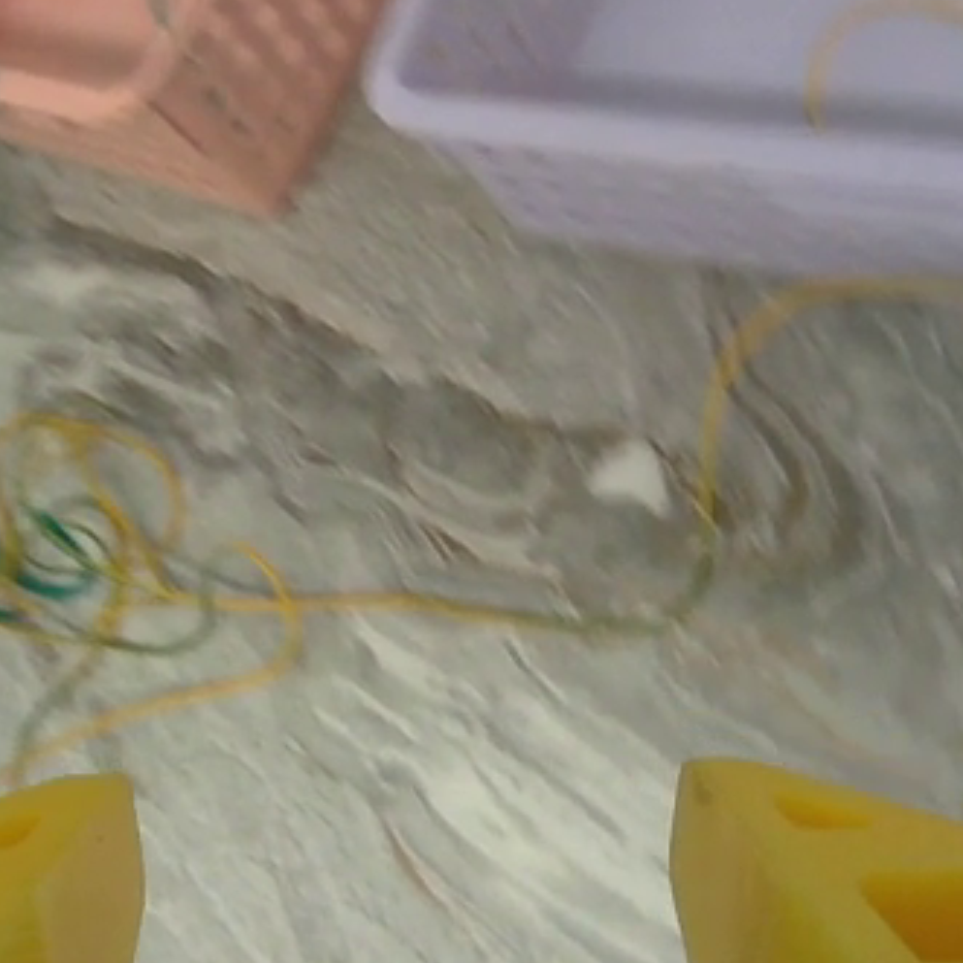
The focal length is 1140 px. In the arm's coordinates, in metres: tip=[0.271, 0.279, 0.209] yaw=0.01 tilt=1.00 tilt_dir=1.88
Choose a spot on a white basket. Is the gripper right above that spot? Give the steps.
White basket: at (580, 48)
Going straight down, the gripper lands at: (777, 922)
Gap right in the image: about -0.014 m
Gap up in the image: about 0.244 m
Image right, in the arm's axes = (cos(yaw), sin(yaw)) = (cos(0.01), sin(0.01)) = (1.000, 0.010)
Image up, in the arm's axes = (-sin(yaw), cos(yaw)) = (-0.010, 1.000)
Move = gap right * image right + gap up * image up = -0.014 * (1.000, 0.010) + 0.244 * (-0.010, 1.000) = (-0.016, 0.244) m
New position = tip + move = (0.271, 0.279) + (-0.016, 0.244) = (0.255, 0.523) m
Length of the move = sqrt((-0.016)^2 + 0.244^2) = 0.245 m
Lined up (within 0.02 m)? 0.245 >= 0.02, so no
